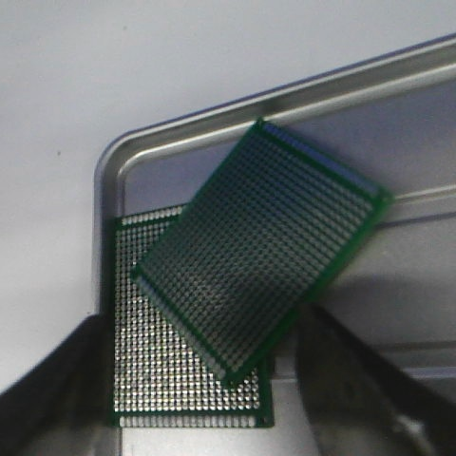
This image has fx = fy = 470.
Along the approach axis, how far is the shallow silver-grey metal tray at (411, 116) ahead of the jaws?
Approx. 6.3 centimetres.
To grab the shallow silver-grey metal tray, do I steer left or right?
Right, judging by the image.
How far vertically does the shallow silver-grey metal tray sit from the gripper's forward line, in the gripper's own frame?
Jog 4.7 centimetres up.
